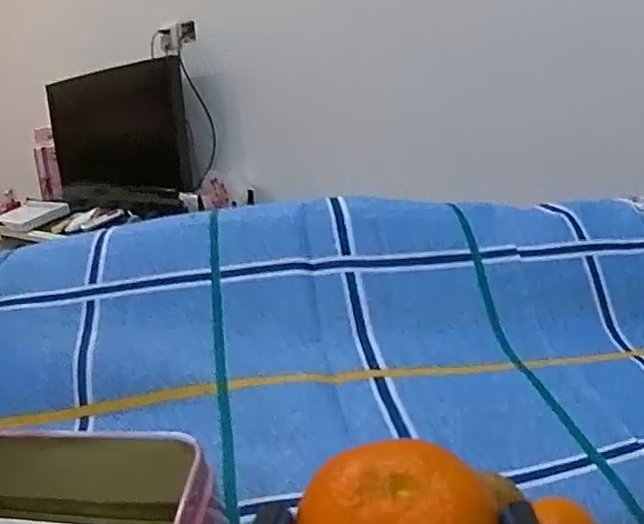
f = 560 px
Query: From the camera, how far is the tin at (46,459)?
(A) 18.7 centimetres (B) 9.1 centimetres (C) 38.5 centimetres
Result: (A)
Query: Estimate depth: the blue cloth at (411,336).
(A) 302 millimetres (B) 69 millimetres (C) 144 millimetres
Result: (A)
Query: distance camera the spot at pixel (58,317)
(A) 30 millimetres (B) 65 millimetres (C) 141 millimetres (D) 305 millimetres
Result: (D)
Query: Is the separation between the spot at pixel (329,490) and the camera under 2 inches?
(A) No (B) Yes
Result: (A)
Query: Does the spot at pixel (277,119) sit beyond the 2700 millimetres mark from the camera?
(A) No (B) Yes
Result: (A)
